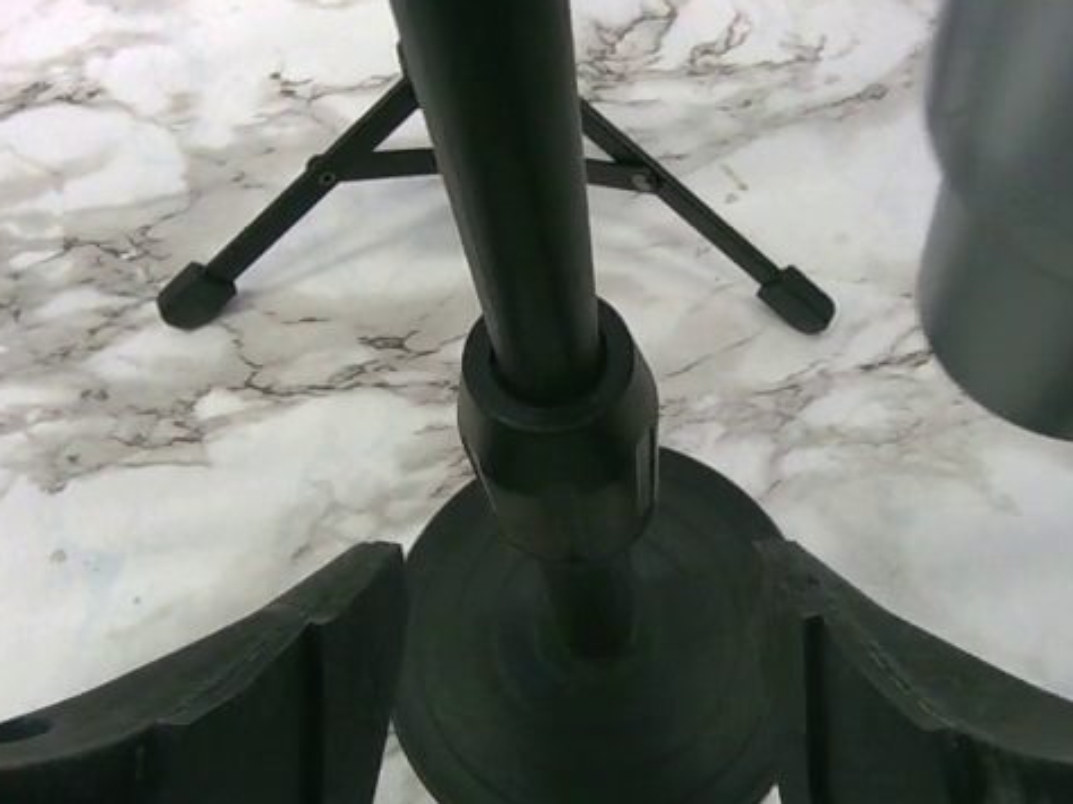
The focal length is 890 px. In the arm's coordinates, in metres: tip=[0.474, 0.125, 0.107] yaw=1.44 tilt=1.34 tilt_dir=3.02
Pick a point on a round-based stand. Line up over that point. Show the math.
Round-based stand: at (610, 766)
Where the gripper would land: (576, 566)
Gap right in the image: about 0.001 m
Gap up in the image: about -0.021 m
Image right, in the arm's axes = (cos(yaw), sin(yaw)) = (cos(1.44), sin(1.44)) = (0.130, 0.991)
Image up, in the arm's axes = (-sin(yaw), cos(yaw)) = (-0.991, 0.130)
Move = gap right * image right + gap up * image up = 0.001 * (0.130, 0.991) + (-0.021) * (-0.991, 0.130) = (0.021, -0.002) m
New position = tip + move = (0.474, 0.125) + (0.021, -0.002) = (0.495, 0.123) m
Distance to move = sqrt(0.021^2 + (-0.002)^2) = 0.021 m
Already lined up (within 0.02 m)? 0.021 >= 0.02, so no
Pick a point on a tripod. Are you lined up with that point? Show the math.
Tripod: at (191, 302)
Where the gripper would land: (576, 566)
Gap right in the image: about -0.124 m
Gap up in the image: about 0.112 m
Image right, in the arm's axes = (cos(yaw), sin(yaw)) = (cos(1.44), sin(1.44)) = (0.130, 0.991)
Image up, in the arm's axes = (-sin(yaw), cos(yaw)) = (-0.991, 0.130)
Move = gap right * image right + gap up * image up = -0.124 * (0.130, 0.991) + 0.112 * (-0.991, 0.130) = (-0.127, -0.108) m
New position = tip + move = (0.474, 0.125) + (-0.127, -0.108) = (0.347, 0.017) m
Distance to move = sqrt((-0.127)^2 + (-0.108)^2) = 0.167 m
Lined up (within 0.02 m)? 0.167 >= 0.02, so no
